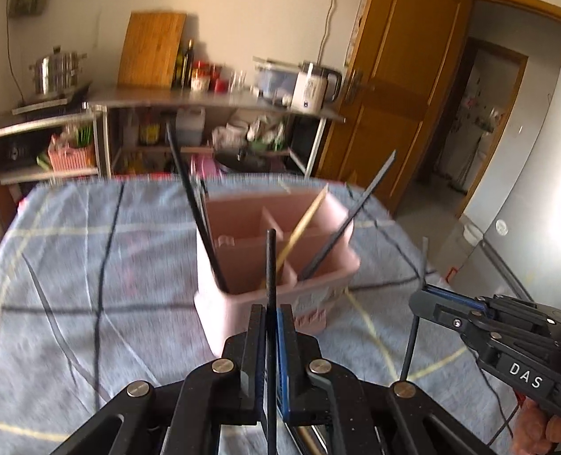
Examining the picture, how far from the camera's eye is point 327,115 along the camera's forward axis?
4.038 feet

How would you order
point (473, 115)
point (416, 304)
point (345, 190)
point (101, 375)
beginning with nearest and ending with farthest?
1. point (416, 304)
2. point (101, 375)
3. point (345, 190)
4. point (473, 115)

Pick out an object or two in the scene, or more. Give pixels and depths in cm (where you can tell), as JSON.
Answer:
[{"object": "cloth", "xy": [77, 286], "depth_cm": 27.3}, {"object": "wooden door", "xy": [392, 78], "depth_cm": 128.3}, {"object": "black chopstick", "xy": [271, 260]}, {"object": "pink chopstick basket", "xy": [232, 277]}]

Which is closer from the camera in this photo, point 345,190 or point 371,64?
point 345,190

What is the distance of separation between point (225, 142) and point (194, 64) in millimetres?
486

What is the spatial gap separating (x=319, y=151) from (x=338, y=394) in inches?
59.83

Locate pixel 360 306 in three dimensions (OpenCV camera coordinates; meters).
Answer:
(0.114, 0.110, 0.362)

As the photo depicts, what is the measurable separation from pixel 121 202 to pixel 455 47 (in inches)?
77.48

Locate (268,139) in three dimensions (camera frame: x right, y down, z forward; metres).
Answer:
(-0.065, -0.514, 1.544)

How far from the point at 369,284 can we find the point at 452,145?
3.495m

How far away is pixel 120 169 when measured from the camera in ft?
4.055

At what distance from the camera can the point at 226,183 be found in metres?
0.539

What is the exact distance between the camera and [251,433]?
7.99 inches

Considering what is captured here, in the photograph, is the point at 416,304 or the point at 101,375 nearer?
the point at 416,304

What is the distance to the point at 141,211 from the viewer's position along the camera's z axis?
0.416 meters

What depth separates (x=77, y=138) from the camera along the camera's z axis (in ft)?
3.015

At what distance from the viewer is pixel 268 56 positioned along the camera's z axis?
1.363 m

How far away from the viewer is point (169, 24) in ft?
3.391
